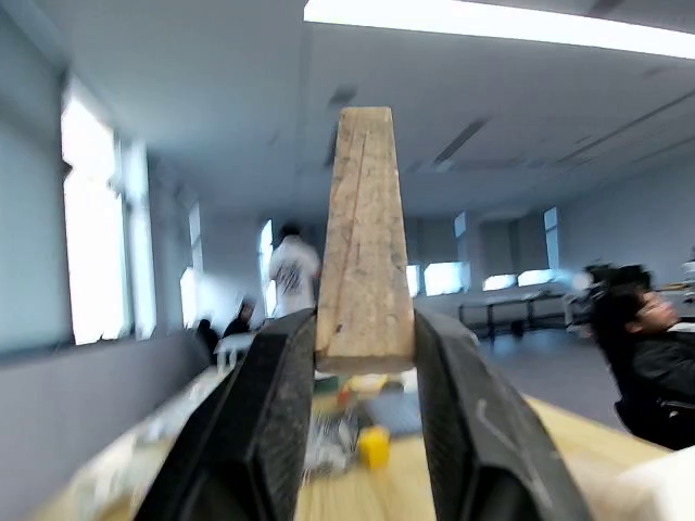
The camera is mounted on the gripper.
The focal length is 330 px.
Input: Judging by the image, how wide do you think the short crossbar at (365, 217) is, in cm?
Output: 2.8
